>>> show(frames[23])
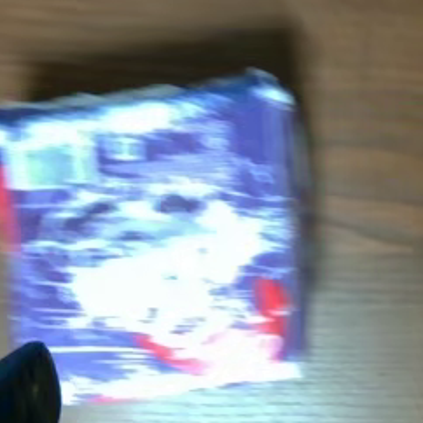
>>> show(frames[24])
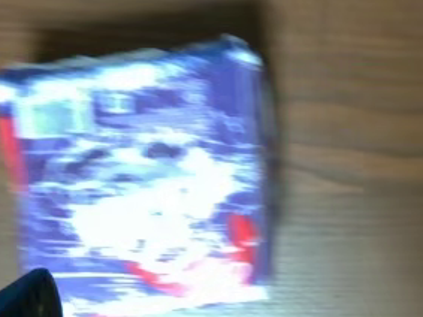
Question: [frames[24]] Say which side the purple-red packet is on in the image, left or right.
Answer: Left.

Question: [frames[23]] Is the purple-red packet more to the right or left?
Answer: Left.

